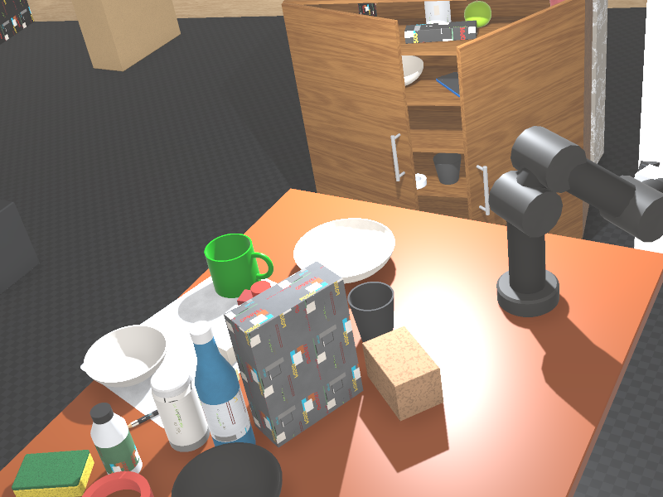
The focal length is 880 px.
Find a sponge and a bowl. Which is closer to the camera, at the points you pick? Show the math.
Sponge: at (54, 474), depth ~ 128.8 cm
Bowl: at (126, 355), depth ~ 152.4 cm
Compare the depths: 128.8 < 152.4
Closer: sponge
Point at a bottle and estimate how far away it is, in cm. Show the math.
Location: (219, 390)
Edges: (196, 391), (237, 379)
Span in pixels = sqrt((237 - 196)**2 + (391 - 379)**2) = 43 px
Real span ~ 5.8 cm
Distance from the camera = focal length * real span / span in pixels = 880 * 5.8 / 43 = 118.7 cm
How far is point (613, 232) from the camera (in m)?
2.746
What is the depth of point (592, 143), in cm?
300.0
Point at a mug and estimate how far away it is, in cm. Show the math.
Location: (236, 269)
Edges: (211, 277), (254, 250)
Span in pixels = sqrt((254 - 211)**2 + (277 - 250)**2) = 51 px
Real span ~ 9.2 cm
Distance from the camera = focal length * real span / span in pixels = 880 * 9.2 / 51 = 158.7 cm
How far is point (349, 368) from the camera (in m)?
1.331
